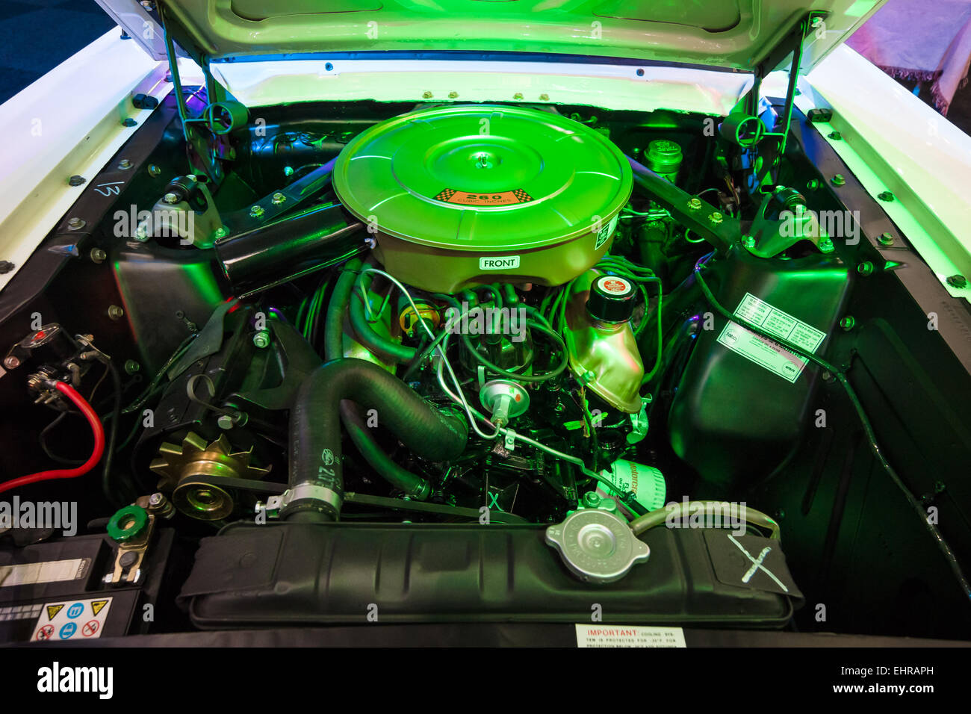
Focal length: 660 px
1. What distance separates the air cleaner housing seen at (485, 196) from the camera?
816 mm
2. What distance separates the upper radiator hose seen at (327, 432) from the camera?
662 mm
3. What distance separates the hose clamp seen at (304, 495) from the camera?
624 mm
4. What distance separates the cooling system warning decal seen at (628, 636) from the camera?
552 mm
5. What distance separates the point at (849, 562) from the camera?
820 mm
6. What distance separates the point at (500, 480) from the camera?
886 mm
